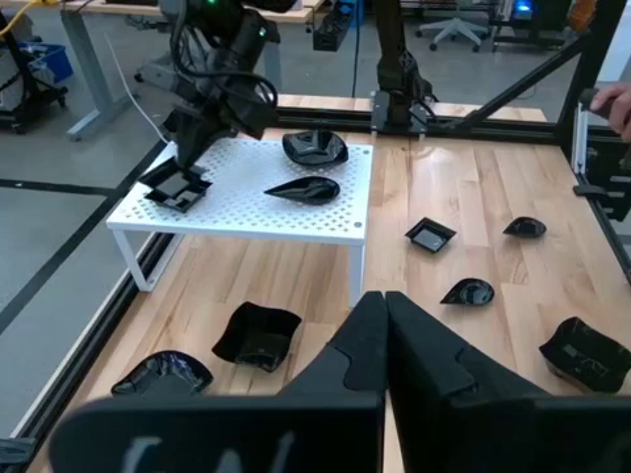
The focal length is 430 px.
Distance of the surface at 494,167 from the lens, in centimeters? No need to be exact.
83 centimeters
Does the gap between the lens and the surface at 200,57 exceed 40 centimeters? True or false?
true
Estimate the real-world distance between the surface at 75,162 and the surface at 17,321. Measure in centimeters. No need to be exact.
114 centimeters
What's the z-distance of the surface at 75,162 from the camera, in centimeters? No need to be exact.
248 centimeters
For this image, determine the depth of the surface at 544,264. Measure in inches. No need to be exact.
25 inches
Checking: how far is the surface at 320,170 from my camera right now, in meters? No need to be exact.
0.60 meters
